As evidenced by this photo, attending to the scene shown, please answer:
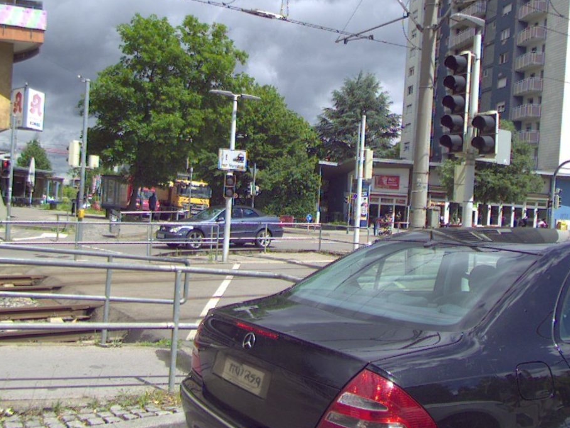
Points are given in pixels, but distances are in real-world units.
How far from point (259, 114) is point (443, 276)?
60.9 metres

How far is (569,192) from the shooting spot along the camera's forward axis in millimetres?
64154

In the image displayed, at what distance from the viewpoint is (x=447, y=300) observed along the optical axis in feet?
14.5

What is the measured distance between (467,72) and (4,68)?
20.2 m

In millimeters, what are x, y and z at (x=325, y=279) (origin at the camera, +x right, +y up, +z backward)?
(231, -374, -3708)

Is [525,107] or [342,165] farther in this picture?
[525,107]

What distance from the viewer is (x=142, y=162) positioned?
1273 inches

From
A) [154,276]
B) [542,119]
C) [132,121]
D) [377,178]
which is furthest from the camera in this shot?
[542,119]

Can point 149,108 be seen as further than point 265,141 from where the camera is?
No

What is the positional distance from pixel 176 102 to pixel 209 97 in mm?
1755

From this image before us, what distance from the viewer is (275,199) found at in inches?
2412

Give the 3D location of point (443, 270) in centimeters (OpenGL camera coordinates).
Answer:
(112, -39, -452)

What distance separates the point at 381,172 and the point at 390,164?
43.2 inches

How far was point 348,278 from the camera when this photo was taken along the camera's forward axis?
12.1 ft

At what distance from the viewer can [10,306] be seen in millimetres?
8144

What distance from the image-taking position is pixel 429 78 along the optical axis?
14018 mm

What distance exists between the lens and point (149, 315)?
7.75 m

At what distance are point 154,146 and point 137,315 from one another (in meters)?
25.5

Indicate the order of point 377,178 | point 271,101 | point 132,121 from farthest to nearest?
point 271,101 → point 377,178 → point 132,121

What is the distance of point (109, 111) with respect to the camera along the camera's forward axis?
1161 inches

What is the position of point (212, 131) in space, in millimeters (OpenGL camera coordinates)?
(-3865, 4160, -32322)

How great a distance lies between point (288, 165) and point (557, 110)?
29.6m

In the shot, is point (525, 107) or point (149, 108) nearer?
point (149, 108)
